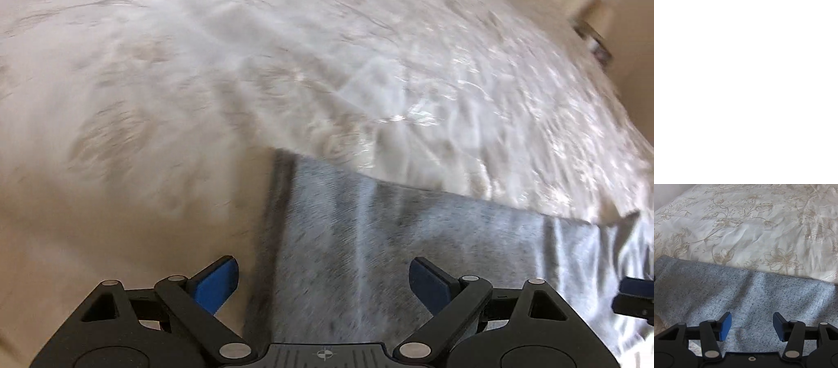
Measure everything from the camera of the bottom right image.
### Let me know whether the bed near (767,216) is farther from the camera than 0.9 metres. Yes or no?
No

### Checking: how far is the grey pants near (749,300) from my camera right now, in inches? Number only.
9.3

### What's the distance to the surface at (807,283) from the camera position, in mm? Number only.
231

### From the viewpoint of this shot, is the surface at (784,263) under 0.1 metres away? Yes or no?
No

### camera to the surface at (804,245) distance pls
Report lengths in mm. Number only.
290

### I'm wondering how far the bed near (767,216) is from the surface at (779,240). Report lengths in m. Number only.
0.111

